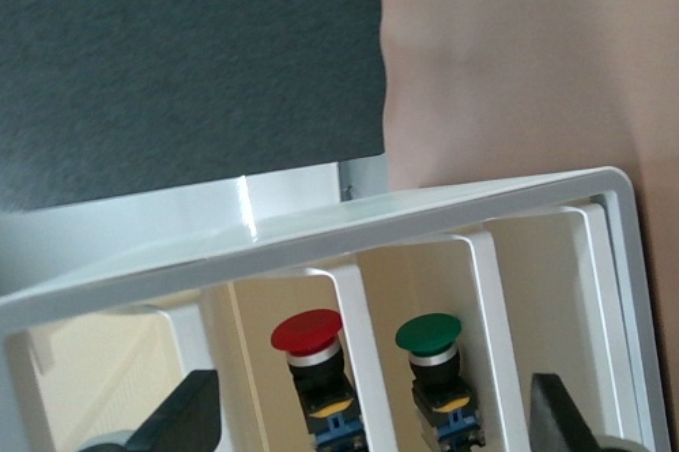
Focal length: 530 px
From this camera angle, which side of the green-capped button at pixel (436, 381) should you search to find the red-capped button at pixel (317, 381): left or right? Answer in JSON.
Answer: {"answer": "left"}
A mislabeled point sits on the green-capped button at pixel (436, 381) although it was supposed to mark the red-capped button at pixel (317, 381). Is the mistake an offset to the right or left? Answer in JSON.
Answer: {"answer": "right"}
